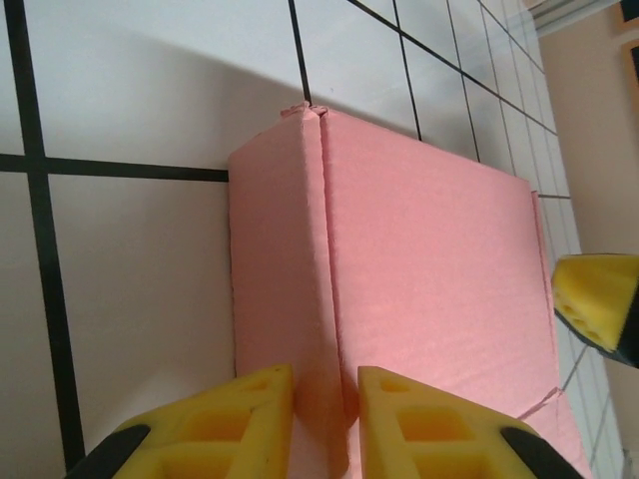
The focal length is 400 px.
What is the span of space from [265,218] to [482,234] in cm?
9.0

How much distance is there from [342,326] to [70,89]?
0.088 meters

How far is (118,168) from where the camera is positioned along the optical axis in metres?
0.102

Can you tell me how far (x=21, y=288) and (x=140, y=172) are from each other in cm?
4.0

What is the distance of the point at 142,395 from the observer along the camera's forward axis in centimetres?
9.8

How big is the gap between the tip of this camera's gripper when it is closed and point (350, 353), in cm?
1.0

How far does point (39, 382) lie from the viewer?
8.3cm

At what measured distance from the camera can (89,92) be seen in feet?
0.327

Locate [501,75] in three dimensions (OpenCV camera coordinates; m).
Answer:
(0.195, -0.177, 0.415)

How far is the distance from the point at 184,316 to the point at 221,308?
0.040ft

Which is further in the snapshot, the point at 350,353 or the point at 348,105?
the point at 348,105

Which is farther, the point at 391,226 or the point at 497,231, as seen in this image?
the point at 497,231

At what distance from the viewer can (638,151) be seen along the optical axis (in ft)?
1.966

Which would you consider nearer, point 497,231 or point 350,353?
point 350,353

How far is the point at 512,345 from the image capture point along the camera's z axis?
15.7cm

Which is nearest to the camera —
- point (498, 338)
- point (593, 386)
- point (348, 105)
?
point (498, 338)

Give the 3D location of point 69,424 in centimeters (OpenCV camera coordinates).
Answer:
(-5.4, 4.0, 8.5)

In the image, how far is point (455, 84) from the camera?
0.304 metres

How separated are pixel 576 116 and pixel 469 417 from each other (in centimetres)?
74.0

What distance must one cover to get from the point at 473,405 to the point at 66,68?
11.9cm

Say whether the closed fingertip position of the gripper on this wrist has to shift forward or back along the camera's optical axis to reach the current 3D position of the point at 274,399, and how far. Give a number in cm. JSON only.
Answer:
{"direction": "back", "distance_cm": 2.0}

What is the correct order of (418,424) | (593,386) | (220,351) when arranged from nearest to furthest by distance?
(418,424), (220,351), (593,386)

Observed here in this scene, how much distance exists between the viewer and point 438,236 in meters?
0.130

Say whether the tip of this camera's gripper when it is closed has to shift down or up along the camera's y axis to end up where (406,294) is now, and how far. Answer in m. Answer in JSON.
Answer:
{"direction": "up", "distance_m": 0.019}

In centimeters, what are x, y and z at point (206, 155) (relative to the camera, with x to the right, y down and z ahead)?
(-3.5, -2.7, 12.3)

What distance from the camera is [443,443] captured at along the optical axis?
60mm

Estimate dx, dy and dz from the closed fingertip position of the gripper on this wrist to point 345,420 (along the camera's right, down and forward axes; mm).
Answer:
(5, 6, -6)
